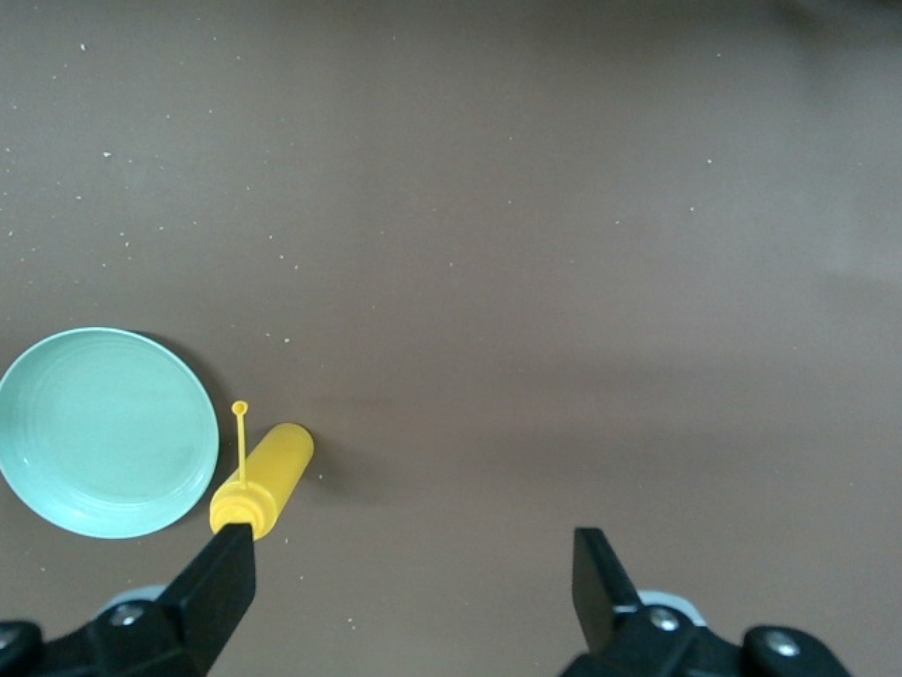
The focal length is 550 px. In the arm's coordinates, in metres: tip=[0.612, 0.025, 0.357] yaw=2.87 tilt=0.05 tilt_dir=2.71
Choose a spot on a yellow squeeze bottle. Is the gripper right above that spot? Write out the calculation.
Yellow squeeze bottle: pixel (251, 497)
Going straight down, the gripper lands at: (421, 357)
Error right in the image ~ -0.118 m
Error up in the image ~ -0.071 m
Image right, in the arm's axes = (cos(yaw), sin(yaw)) = (cos(2.87), sin(2.87)) = (-0.963, 0.268)
Image up, in the arm's axes = (-sin(yaw), cos(yaw)) = (-0.268, -0.963)
Move = error right * image right + error up * image up = -0.118 * (-0.963, 0.268) + (-0.071) * (-0.268, -0.963) = (0.133, 0.037) m
Goal = tip + move = (0.612, 0.025) + (0.133, 0.037) = (0.745, 0.062) m
Distance to move = sqrt(0.133**2 + 0.037**2) = 0.138 m
Lined up (within 0.02 m)? 0.138 >= 0.02, so no
